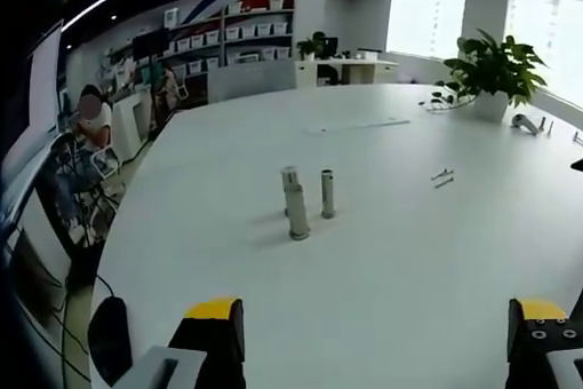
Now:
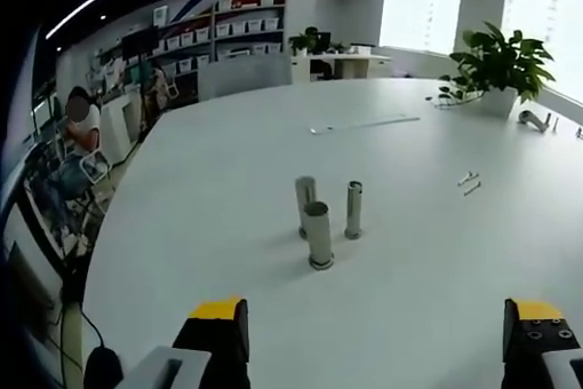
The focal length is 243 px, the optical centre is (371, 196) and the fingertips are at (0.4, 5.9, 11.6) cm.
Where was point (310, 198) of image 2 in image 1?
[292, 183]
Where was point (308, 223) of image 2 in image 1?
[286, 200]
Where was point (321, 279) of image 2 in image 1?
[298, 249]
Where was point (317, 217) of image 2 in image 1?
[292, 195]
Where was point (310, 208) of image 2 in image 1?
[288, 188]
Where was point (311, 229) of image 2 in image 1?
[289, 204]
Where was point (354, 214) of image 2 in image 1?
[328, 197]
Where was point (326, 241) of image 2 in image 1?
[301, 216]
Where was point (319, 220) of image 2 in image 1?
[295, 197]
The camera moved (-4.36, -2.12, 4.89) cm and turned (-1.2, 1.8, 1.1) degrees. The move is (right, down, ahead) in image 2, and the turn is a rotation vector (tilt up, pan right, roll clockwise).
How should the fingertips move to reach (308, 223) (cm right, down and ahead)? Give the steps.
In image 1: (286, 200)
Lens distortion: small
With the camera's turn undone = (286, 200) rotated by (1.2, -1.8, -1.1) degrees = (277, 197)
Parallax in x = 277 − 308 = -31 px
Pixels from centre = 277 − 371 = -94 px
Depth = (focal length × move right − pixels from centre × move ahead) ÷ parallax = (243 × (-4.36) − (-94) × 4.89) ÷ (-31) = (-1059.48 − (-459.66)) ÷ (-31) = -599.82 ÷ (-31) = 19.3 cm
Right of the camera ≈ -5.2 cm
Down from the camera ≈ 2.2 cm
From the fingertips = (right, down, depth) − fingertips = (-5.2, 2.2, 19.3) − (0.4, 5.9, 11.6) = (-5.6, -3.7, 7.7) cm
Would the fingertips close on that exact spot? no
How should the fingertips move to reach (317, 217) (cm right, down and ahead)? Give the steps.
In image 1: (292, 195)
Lens distortion: small
With the camera's turn undone = (292, 195) rotated by (1.2, -1.8, -1.1) degrees = (283, 191)
Parallax in x = 283 − 317 = -34 px
Pixels from centre = 283 − 371 = -88 px
Depth = (focal length × move right − pixels from centre × move ahead) ÷ parallax = (243 × (-4.36) − (-88) × 4.89) ÷ (-34) = (-1059.48 − (-430.32)) ÷ (-34) = -629.16 ÷ (-34) = 18.5 cm
Right of the camera = (x − centre x) × depth ÷ focal length = (317 − 371) × 18.5 ÷ 243 = -4.1 cm
Down from the camera = (y − centre y) × depth ÷ focal length = (217 − 196) × 18.5 ÷ 243 = 1.6 cm
From the fingertips = (right, down, depth) − fingertips = (-4.1, 1.6, 18.5) − (0.4, 5.9, 11.6) = (-4.5, -4.3, 6.9) cm
Would the fingertips close on that exact spot? no
